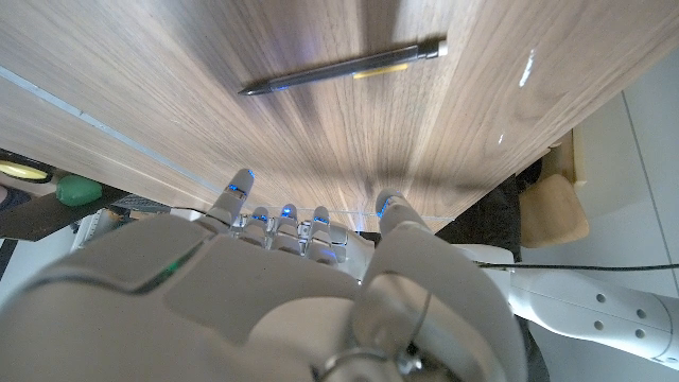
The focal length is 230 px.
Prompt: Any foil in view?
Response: no

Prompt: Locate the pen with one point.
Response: (345, 69)

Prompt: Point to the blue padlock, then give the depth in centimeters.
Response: I'd need a view that shows the blue padlock, and this one doesn't.

